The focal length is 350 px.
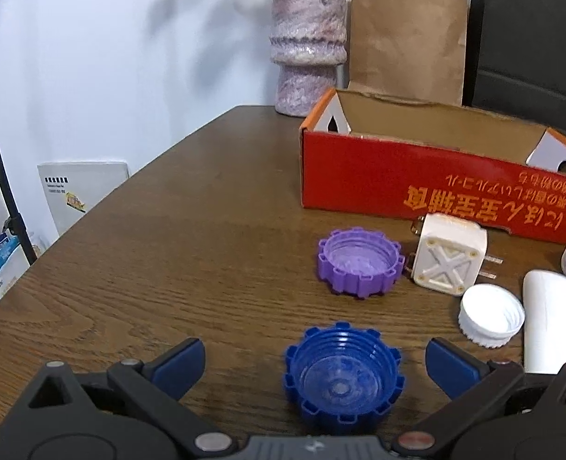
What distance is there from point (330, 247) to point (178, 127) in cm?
67.3

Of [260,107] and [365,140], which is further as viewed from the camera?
[260,107]

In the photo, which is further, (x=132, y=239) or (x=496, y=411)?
(x=132, y=239)

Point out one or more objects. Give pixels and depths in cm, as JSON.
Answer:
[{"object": "brown wooden table", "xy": [156, 242], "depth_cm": 26.5}, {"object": "blue cap", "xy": [341, 382], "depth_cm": 14.4}, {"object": "cream plug adapter", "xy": [450, 258], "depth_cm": 19.3}, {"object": "red cardboard box", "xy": [411, 178], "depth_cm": 25.9}, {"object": "purple cap", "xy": [358, 267], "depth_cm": 20.7}, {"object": "white tube", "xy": [552, 322], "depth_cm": 15.4}]

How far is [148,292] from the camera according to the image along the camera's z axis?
215 mm

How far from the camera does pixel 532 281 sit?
7.53 inches

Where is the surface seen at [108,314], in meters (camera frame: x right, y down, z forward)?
(-0.112, 0.052, 0.197)

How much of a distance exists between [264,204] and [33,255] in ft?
2.120

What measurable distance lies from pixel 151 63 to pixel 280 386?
78.3 centimetres

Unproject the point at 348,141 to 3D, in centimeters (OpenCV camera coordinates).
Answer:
(4.9, -6.8, 25.6)

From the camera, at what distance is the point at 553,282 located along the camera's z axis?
7.12 inches

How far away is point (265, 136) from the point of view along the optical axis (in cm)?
48.0

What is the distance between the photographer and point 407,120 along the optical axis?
44.5 cm

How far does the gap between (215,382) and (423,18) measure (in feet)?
1.977

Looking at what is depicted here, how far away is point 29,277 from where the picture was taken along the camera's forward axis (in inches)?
9.00

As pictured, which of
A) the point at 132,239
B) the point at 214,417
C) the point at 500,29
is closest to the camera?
the point at 214,417

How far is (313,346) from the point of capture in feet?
0.507

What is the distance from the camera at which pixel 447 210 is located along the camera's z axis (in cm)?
26.6
